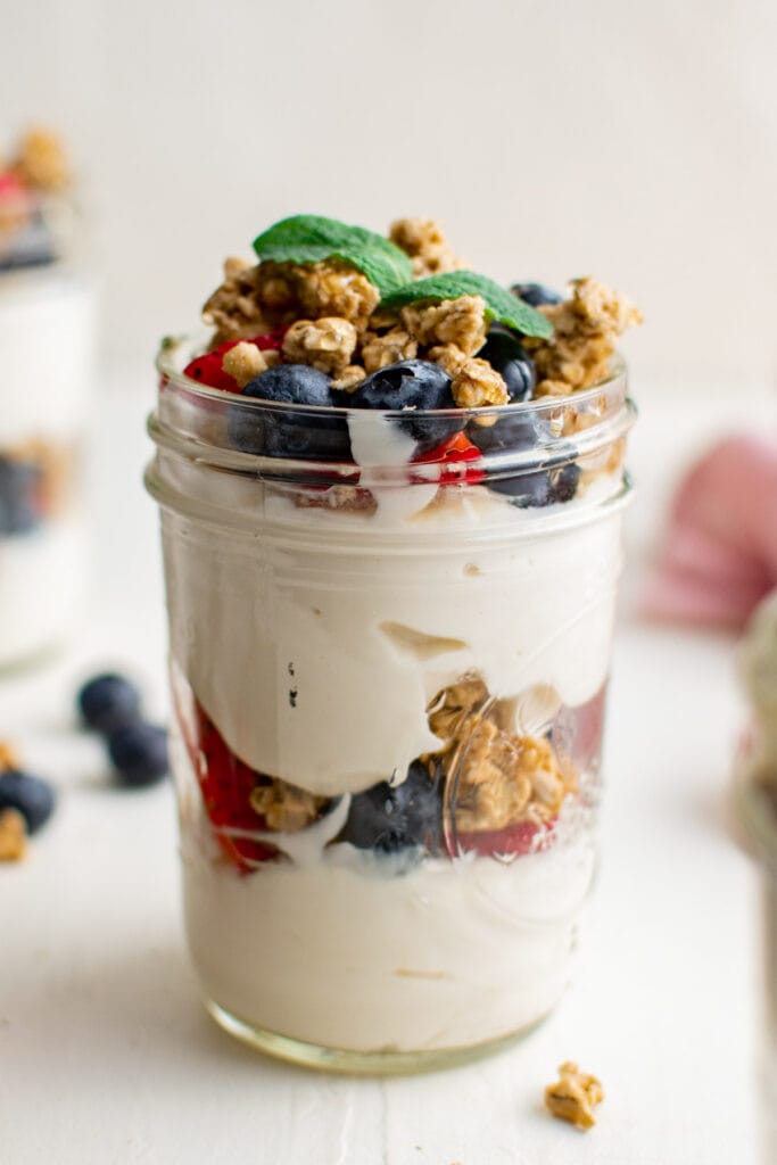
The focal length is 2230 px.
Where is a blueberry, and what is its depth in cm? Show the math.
Position in the image: (290, 423)
Edge pixels: (233, 404), (347, 431)
Span in pixels = sqrt((347 - 233)^2 + (431 - 404)^2) = 117 px
Real span ≈ 1.7 cm
Distance = focal length * real span / span in pixels = 2230 * 1.7 / 117 = 32.4 cm
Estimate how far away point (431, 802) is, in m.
0.342
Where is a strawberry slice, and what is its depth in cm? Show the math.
Position in the image: (226, 793)
Edge pixels: (195, 702), (254, 868)
Span in pixels = sqrt((254 - 195)^2 + (868 - 702)^2) = 176 px
Real span ≈ 2.8 cm
Distance = focal length * real span / span in pixels = 2230 * 2.8 / 176 = 35.5 cm
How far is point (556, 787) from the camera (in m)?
0.356
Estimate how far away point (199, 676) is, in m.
0.357
